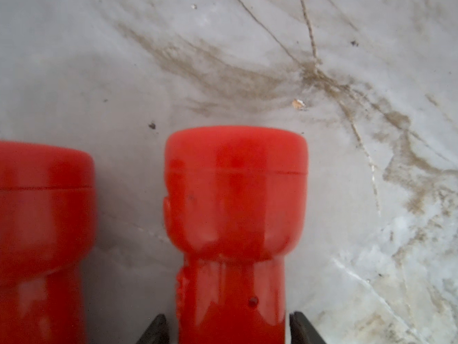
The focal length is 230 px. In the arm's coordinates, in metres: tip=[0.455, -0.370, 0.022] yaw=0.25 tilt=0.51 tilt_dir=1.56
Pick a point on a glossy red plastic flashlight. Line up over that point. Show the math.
Glossy red plastic flashlight: pixel (224, 341)
Going straight down, the gripper lands at: (228, 325)
Error right in the image ~ -0.006 m
Error up in the image ~ 0.011 m (measured in the arm's xy plane; from this camera angle, the point appears below the landing spot)
Image right, in the arm's axes = (cos(yaw), sin(yaw)) = (cos(0.25), sin(0.25)) = (0.969, 0.247)
Image up, in the arm's axes = (-sin(yaw), cos(yaw)) = (-0.247, 0.969)
Move = error right * image right + error up * image up = -0.006 * (0.969, 0.247) + 0.011 * (-0.247, 0.969) = (-0.009, 0.009) m
Goal = tip + move = (0.455, -0.370) + (-0.009, 0.009) = (0.446, -0.361) m
Length of the move = sqrt((-0.009)**2 + 0.009**2) = 0.013 m
Already lined up (within 0.02 m)? 0.013 < 0.02, so yes
